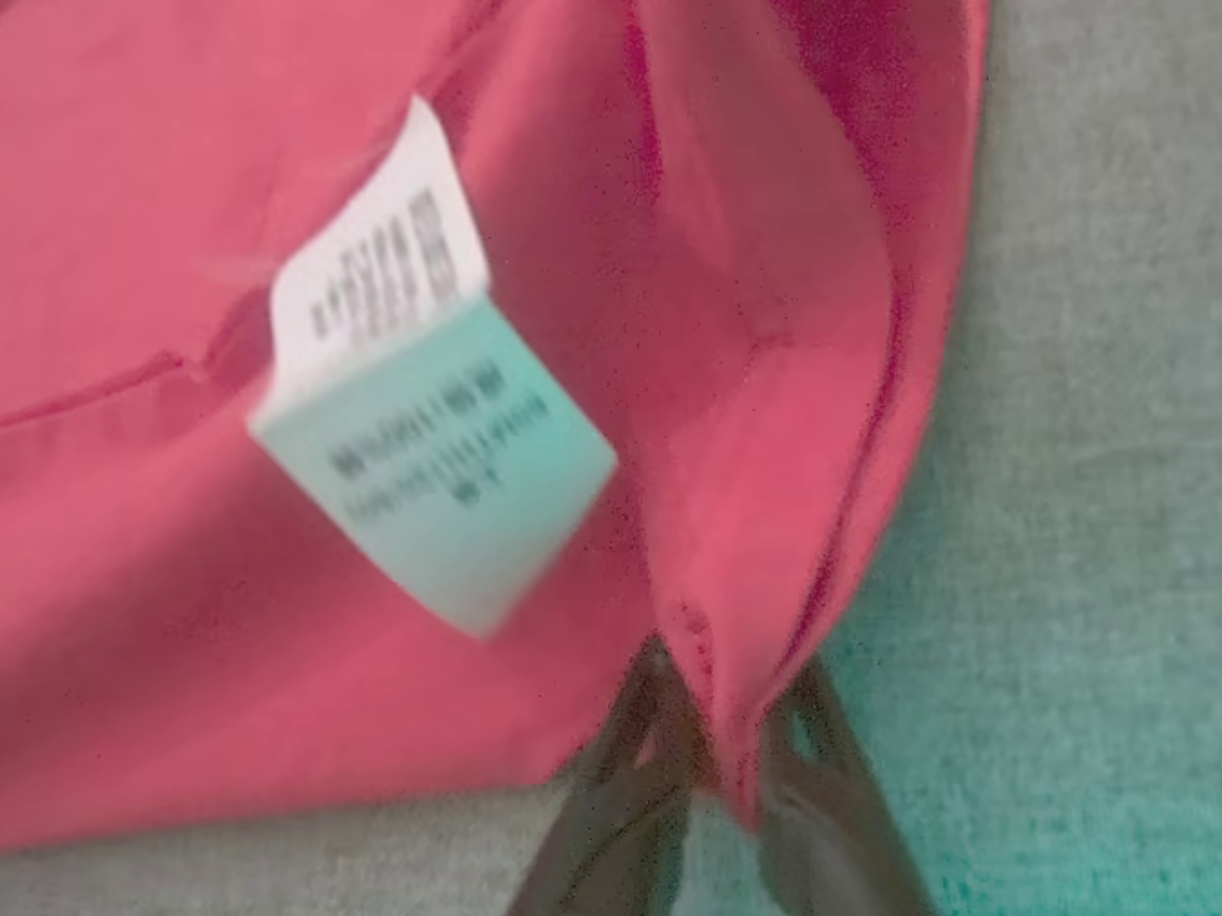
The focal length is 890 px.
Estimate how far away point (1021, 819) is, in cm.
9.2
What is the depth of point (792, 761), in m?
0.080
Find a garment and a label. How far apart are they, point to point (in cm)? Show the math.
Garment: at (6, 493), depth: about 13.8 cm
Label: at (422, 419), depth: about 8.2 cm
Offset across the image: about 8.5 cm
Depth offset = 13.8 - 8.2 = 5.6 cm
Straight-line distance = sqrt(offset across the image^2 + depth offset^2) = sqrt(8.5^2 + 5.6^2) = 10.2 cm
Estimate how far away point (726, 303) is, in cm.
10.2
